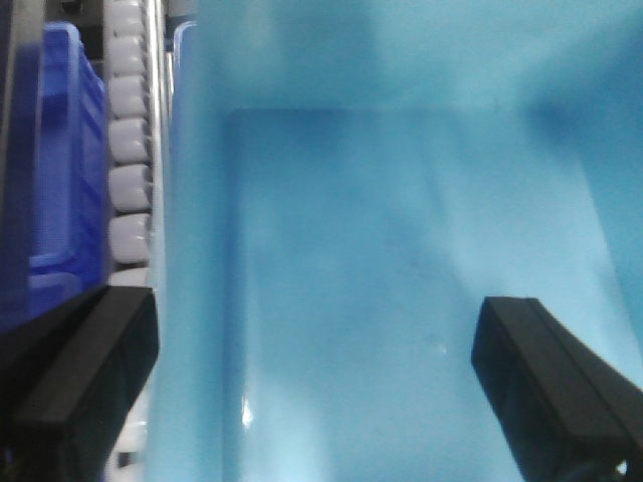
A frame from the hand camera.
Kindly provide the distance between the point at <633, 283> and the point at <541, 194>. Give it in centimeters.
7.1 centimeters
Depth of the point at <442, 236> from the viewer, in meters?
0.289 meters
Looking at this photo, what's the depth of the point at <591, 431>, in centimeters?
7.4 centimeters
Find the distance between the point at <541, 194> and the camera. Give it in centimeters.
30.8 centimeters
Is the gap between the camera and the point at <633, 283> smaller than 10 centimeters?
no
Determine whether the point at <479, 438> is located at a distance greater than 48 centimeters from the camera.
no
